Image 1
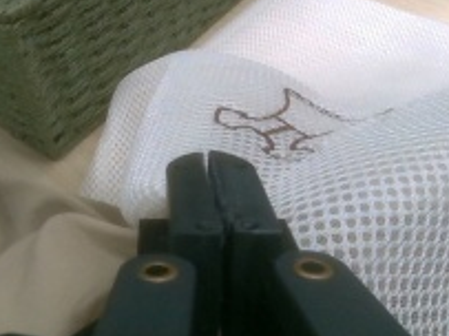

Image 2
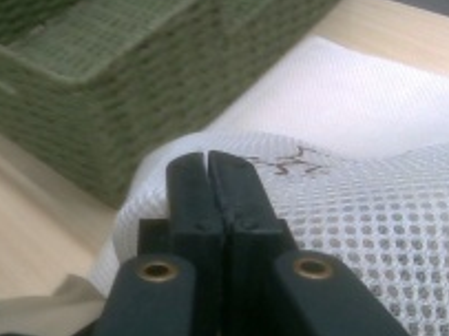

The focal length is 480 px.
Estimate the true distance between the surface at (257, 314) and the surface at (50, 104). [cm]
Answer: approx. 26.7 cm
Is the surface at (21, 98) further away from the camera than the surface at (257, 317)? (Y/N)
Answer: Y
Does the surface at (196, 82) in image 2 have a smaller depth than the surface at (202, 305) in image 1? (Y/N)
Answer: N
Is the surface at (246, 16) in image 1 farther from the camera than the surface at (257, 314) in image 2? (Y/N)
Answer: Y
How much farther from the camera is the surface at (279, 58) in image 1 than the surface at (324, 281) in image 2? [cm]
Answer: 32.6 cm
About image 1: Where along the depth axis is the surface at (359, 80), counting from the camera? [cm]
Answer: approx. 38.6 cm
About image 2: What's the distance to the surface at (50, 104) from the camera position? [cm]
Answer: approx. 31.0 cm
